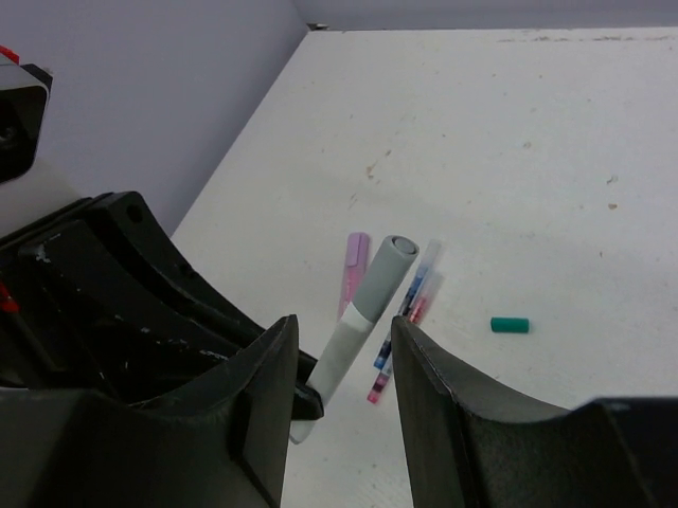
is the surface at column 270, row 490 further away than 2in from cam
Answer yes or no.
yes
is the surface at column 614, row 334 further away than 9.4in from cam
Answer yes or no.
yes
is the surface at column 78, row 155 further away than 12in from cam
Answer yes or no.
yes
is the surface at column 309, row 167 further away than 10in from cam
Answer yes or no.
yes
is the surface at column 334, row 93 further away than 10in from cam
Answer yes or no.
yes
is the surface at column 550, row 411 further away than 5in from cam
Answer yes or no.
no
